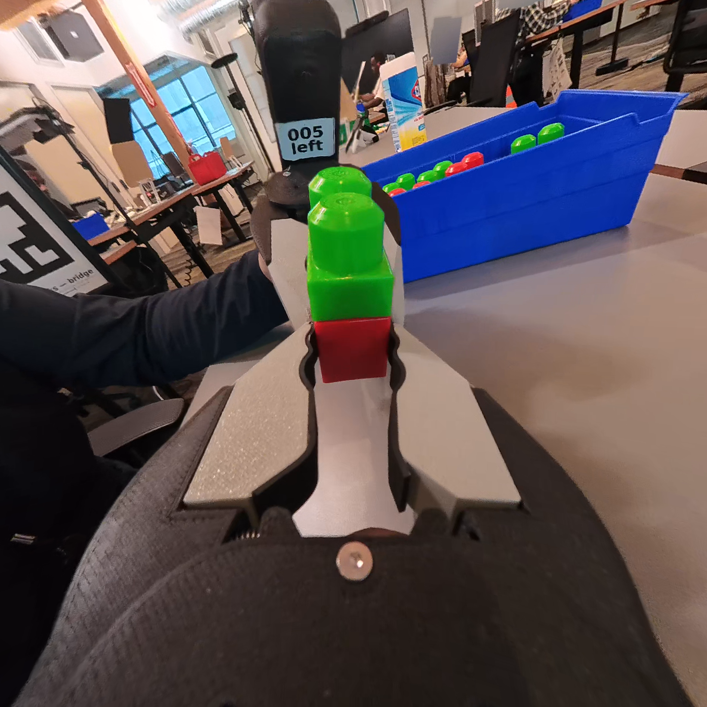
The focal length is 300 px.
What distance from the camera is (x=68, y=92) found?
160.56 inches

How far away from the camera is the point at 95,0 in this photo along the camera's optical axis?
10.899 ft

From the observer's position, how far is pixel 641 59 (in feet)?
12.29

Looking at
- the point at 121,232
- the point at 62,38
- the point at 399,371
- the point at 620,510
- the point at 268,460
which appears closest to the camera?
the point at 268,460

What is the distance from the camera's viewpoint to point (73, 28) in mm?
3996

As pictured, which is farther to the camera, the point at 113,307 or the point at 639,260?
the point at 113,307

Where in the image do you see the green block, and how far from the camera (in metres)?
[347,267], 0.106 metres

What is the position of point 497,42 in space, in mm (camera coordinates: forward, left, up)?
(1726, -822, 1777)

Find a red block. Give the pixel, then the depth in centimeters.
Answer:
(351, 350), 12.8 centimeters

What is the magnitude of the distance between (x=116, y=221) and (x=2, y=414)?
90.74 inches

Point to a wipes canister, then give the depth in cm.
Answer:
[404,107], 72.8 cm

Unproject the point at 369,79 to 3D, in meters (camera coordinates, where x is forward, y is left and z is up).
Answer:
(4.017, -0.210, 3.645)

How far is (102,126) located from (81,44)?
0.92 meters

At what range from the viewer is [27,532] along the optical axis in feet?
0.92

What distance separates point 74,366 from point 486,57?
8.697ft

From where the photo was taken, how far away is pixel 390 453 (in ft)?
0.25

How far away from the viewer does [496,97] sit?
1.72 meters

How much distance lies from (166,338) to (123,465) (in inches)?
10.35

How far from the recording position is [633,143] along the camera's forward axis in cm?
25.3

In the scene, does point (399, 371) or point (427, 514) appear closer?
point (427, 514)
